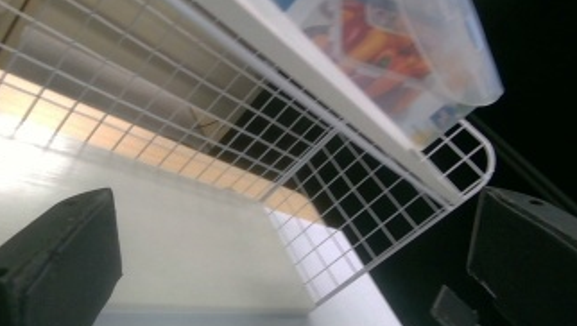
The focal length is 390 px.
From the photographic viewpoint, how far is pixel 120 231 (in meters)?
0.279

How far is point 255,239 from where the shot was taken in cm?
42.7

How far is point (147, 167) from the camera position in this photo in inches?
14.20

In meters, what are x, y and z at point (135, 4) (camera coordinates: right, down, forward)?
(-0.542, -0.559, 1.350)

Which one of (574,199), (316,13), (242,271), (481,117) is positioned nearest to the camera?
(316,13)

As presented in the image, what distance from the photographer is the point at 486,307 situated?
1059 millimetres

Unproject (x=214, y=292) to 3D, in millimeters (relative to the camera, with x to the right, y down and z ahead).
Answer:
(-61, 106, 310)

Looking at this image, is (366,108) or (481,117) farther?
(481,117)

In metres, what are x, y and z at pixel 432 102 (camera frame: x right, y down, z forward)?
(0.086, -0.036, 0.243)

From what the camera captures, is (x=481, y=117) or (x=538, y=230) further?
(x=481, y=117)

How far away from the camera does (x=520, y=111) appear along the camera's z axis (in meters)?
1.237

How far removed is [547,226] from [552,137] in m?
1.308

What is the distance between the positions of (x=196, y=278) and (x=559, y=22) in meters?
1.381

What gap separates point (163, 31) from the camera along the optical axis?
1467mm

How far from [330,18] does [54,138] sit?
0.240 meters

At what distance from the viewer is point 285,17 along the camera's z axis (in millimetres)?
161

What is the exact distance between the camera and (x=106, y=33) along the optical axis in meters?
1.366

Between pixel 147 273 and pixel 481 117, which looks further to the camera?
pixel 481 117

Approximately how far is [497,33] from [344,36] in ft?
4.502

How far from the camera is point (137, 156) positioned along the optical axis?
35.8cm

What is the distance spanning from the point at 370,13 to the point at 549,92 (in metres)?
1.277

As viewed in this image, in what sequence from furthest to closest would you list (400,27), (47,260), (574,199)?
(574,199) → (400,27) → (47,260)

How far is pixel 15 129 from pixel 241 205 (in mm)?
248
